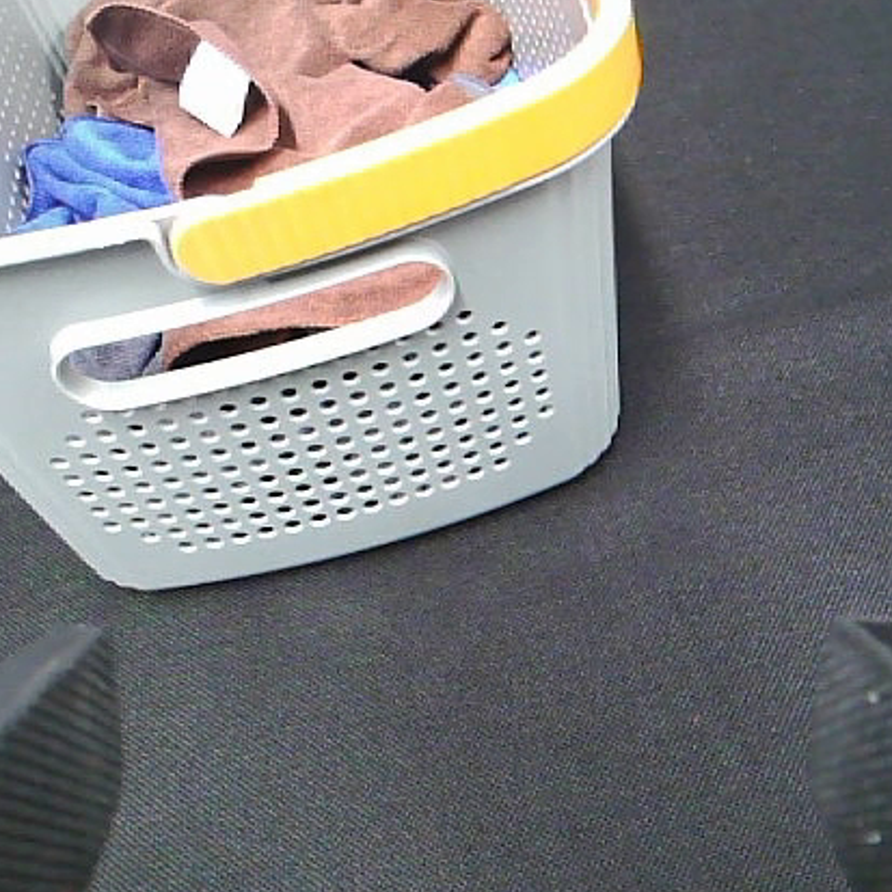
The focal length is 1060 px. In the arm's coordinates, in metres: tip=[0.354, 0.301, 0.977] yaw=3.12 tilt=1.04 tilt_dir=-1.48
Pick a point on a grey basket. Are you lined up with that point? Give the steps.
Grey basket: at (340, 446)
Going straight down, the gripper lands: below the image
Error right in the image ≈ -0.073 m
Error up in the image ≈ 0.173 m
Image right, in the arm's axes = (cos(yaw), sin(yaw)) = (cos(3.12), sin(3.12)) = (-1.000, 0.022)
Image up, in the arm's axes = (-sin(yaw), cos(yaw)) = (-0.022, -1.000)
Move = error right × image right + error up × image up = -0.073 × (-1.000, 0.022) + 0.173 × (-0.022, -1.000) = (0.069, -0.175) m
New position = tip + move = (0.354, 0.301) + (0.069, -0.175) = (0.423, 0.126) m
Distance to move = √(0.069² + (-0.175)²) = 0.188 m
Lined up (within 0.02 m)? 0.188 ≥ 0.02, so no
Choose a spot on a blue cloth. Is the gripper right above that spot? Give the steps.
Blue cloth: at (89, 165)
Going straight down, the gripper lands: below the image
Error right in the image ≈ -0.201 m
Error up in the image ≈ 0.344 m
Image right, in the arm's axes = (cos(yaw), sin(yaw)) = (cos(3.12), sin(3.12)) = (-1.000, 0.022)
Image up, in the arm's axes = (-sin(yaw), cos(yaw)) = (-0.022, -1.000)
Move = error right × image right + error up × image up = -0.201 × (-1.000, 0.022) + 0.344 × (-0.022, -1.000) = (0.193, -0.348) m
New position = tip + move = (0.354, 0.301) + (0.193, -0.348) = (0.547, -0.047) m
Distance to move = √(0.193² + (-0.348)²) = 0.398 m
Lined up (within 0.02 m)? 0.398 ≥ 0.02, so no
